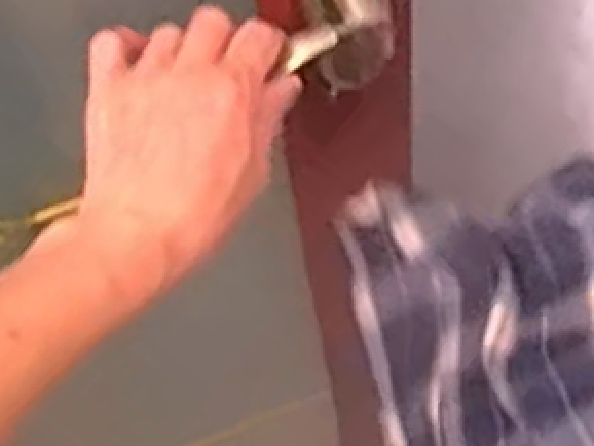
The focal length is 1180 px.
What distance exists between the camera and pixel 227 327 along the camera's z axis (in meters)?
1.054

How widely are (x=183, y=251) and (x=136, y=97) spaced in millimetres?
74

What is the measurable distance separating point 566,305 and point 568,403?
4.3cm

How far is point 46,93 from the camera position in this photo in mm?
683

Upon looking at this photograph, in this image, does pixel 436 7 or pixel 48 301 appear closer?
pixel 48 301

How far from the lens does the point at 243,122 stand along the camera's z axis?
516 mm

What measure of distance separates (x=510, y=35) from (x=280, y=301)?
30.6 cm

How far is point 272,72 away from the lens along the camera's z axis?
552mm

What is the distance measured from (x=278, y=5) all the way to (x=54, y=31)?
0.510 feet

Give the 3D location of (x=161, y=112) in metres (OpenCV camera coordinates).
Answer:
(-0.059, -0.049, 0.519)

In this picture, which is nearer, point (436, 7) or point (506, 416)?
point (506, 416)

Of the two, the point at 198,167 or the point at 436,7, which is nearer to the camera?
the point at 198,167

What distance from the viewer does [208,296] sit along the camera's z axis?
3.404ft

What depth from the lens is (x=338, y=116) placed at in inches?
27.68

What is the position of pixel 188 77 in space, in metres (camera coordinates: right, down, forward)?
(-0.048, -0.064, 0.522)

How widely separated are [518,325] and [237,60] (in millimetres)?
175

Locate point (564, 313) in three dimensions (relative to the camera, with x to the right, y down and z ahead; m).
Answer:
(0.110, 0.037, 0.482)

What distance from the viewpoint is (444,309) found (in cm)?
53.8

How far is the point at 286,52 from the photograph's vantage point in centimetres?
56.0

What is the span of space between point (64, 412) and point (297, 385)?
21.9 cm

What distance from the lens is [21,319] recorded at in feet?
1.491
